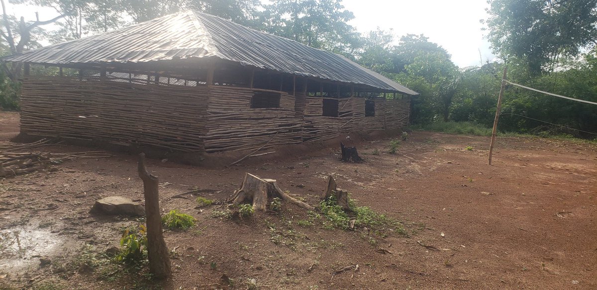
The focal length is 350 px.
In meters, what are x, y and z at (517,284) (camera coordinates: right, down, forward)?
(2.09, 1.33, 3.34)

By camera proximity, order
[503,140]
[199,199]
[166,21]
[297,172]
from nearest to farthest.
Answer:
1. [199,199]
2. [297,172]
3. [166,21]
4. [503,140]

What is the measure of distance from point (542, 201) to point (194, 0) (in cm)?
2388

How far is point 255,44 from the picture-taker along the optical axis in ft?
33.7

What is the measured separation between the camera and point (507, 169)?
30.2ft

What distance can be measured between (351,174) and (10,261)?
20.0ft

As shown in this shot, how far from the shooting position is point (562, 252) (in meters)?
4.17

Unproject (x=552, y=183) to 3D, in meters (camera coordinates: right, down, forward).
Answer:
(5.59, 0.86, 7.69)

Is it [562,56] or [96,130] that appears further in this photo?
[562,56]

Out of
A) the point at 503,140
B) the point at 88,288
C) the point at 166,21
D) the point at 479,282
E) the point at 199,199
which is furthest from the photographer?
the point at 503,140

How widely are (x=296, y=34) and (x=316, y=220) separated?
2476 cm

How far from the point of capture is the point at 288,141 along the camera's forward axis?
10414mm

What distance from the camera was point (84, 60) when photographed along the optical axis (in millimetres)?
8375

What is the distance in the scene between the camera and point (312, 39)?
2831 cm

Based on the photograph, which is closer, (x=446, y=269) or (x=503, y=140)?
(x=446, y=269)

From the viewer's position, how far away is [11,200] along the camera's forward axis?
170 inches

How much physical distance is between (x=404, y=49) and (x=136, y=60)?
1249 inches

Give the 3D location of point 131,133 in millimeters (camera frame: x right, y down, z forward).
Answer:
(-3958, -276, 8273)

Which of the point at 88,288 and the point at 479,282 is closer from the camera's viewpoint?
the point at 88,288

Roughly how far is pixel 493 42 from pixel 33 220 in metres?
24.6

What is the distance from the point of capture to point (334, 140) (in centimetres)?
1279

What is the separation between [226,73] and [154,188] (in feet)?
28.2

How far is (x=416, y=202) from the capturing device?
232 inches
